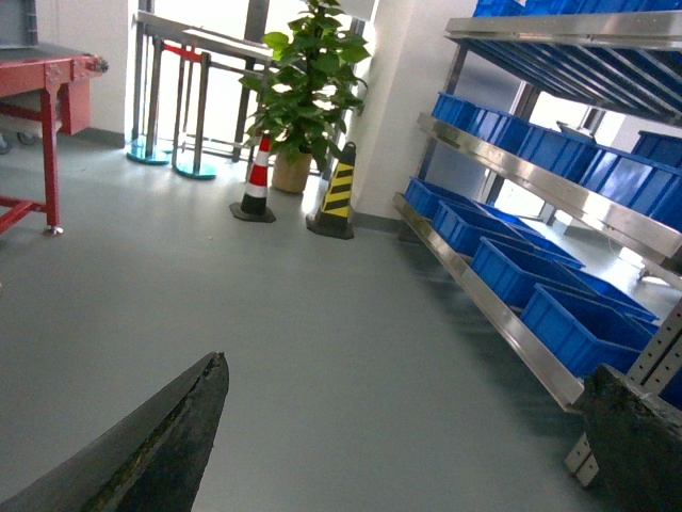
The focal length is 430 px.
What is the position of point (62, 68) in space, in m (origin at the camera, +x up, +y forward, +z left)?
(0.880, 1.890, 1.277)

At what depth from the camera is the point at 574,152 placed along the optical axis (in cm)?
159.5

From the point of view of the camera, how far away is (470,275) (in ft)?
6.77

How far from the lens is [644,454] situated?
0.08 m

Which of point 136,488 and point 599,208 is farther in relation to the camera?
point 599,208

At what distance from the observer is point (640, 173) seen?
4.319 feet

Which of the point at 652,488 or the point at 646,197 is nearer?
the point at 652,488

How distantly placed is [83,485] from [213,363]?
33 millimetres

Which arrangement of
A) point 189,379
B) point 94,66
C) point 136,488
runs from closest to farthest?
point 136,488
point 189,379
point 94,66

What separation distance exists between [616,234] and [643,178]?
18.3 centimetres

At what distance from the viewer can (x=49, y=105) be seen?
182.3 cm

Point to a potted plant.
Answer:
(309,85)

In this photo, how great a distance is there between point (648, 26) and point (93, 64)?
242.6 centimetres

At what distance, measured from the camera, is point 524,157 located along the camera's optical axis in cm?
185.0

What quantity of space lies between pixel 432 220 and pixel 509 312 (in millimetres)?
990

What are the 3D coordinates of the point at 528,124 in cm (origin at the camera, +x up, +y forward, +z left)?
(62.6, 187.6, -79.2)

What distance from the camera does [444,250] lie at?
7.621 feet

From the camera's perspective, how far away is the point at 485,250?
6.683 ft
